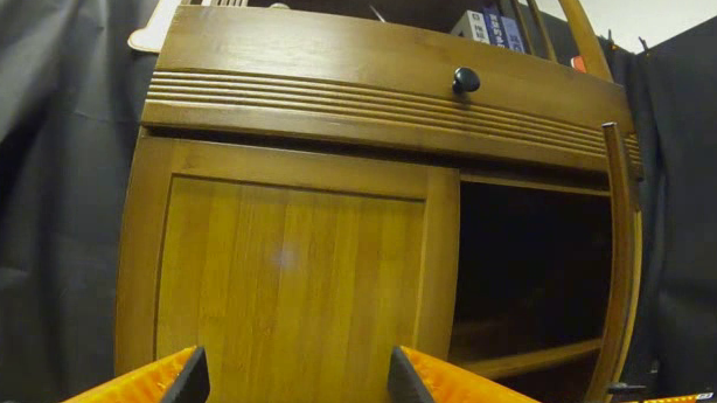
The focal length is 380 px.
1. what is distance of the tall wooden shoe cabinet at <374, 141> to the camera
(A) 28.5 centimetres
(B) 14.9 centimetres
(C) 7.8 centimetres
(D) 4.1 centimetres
(A)
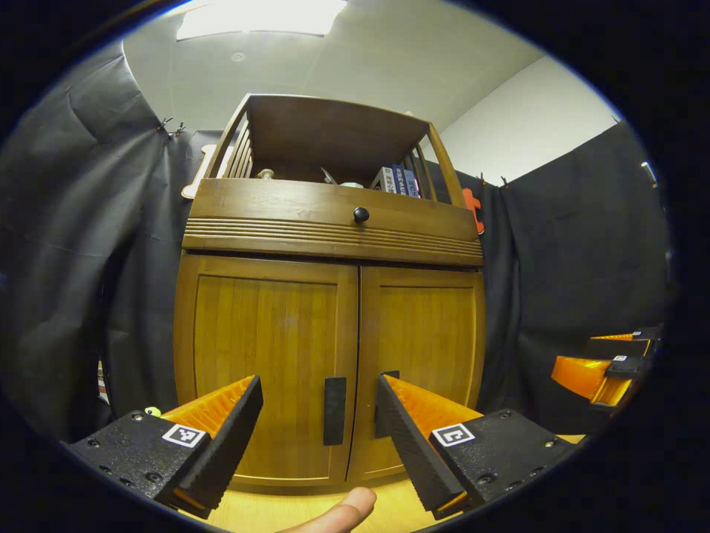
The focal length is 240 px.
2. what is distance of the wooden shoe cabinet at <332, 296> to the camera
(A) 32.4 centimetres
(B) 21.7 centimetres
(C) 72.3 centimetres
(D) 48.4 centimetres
(A)
